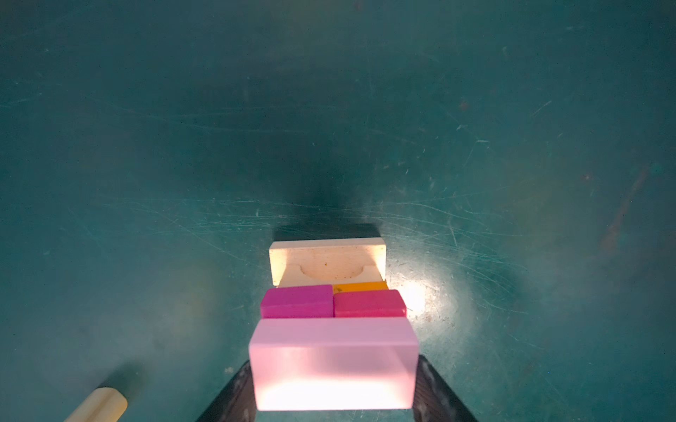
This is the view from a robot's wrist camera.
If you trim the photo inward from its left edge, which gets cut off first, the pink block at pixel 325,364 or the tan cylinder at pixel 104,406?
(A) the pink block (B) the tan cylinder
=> B
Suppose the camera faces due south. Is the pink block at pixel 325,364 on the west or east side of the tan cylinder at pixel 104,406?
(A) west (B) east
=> A
